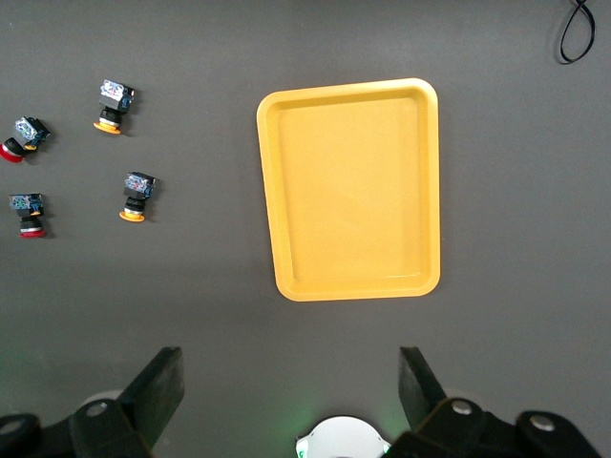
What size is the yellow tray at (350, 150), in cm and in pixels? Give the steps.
Actual span ≈ 33.3 cm
Edges: (344, 85), (364, 298)
Apparent span = sqrt((364 - 344)^2 + (298 - 85)^2) = 214 px
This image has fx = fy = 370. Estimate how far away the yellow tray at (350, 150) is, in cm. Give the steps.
Distance from the camera = focal length * actual span / apparent span = 370 * 33.3 / 214 = 57.6 cm
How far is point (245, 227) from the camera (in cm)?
62.8
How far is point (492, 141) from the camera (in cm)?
55.6
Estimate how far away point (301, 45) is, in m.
0.55
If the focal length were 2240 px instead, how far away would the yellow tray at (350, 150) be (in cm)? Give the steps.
Distance from the camera = focal length * actual span / apparent span = 2240 * 33.3 / 214 = 348.6 cm
